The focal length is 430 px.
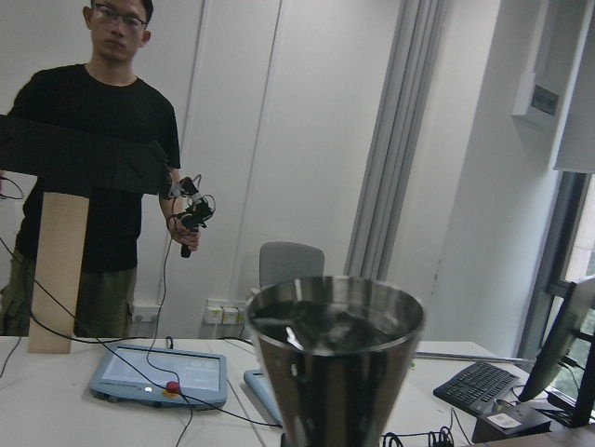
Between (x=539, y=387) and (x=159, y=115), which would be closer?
(x=539, y=387)

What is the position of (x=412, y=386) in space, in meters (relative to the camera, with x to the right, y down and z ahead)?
(0.311, 0.436, 1.179)

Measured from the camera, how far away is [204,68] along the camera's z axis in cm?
211.4

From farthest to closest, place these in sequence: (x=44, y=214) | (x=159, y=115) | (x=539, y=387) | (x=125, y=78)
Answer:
(x=159, y=115), (x=125, y=78), (x=539, y=387), (x=44, y=214)

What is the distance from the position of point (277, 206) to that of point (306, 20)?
3.262 feet

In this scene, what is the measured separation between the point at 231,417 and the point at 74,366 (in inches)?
14.38

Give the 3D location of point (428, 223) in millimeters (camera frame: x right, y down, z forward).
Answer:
(706, -16, 2347)

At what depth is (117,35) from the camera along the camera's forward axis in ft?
3.810

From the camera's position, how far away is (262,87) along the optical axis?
2.245 metres

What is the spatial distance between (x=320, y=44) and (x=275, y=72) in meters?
0.302

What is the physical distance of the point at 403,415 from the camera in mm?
1001

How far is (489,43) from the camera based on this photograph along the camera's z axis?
7.244ft

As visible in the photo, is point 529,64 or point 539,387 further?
point 529,64

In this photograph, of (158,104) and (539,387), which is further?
(158,104)

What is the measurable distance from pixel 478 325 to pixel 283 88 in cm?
173.8

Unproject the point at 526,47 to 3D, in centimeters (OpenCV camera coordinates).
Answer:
(124.6, -96.9, 234.8)

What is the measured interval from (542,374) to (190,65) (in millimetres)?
1888

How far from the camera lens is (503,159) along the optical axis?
2.396 m

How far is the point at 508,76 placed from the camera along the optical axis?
232.0cm

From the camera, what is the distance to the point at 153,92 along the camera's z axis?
4.355 ft

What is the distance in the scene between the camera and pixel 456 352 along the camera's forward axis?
1537mm

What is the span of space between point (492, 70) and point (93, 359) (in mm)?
2253

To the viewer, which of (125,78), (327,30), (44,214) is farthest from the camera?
(327,30)
